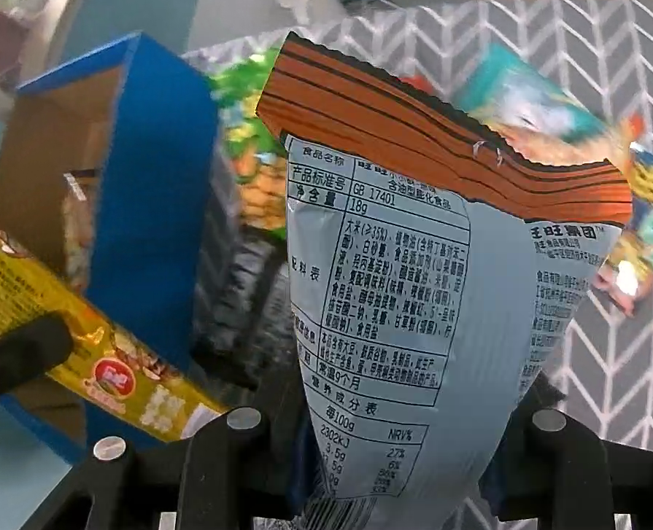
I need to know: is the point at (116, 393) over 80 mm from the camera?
Yes
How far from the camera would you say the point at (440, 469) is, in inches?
2.9 in
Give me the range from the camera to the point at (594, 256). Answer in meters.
0.073 m
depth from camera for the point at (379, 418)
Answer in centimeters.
7.0 cm
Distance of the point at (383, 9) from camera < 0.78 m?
No
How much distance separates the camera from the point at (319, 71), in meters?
0.075 m
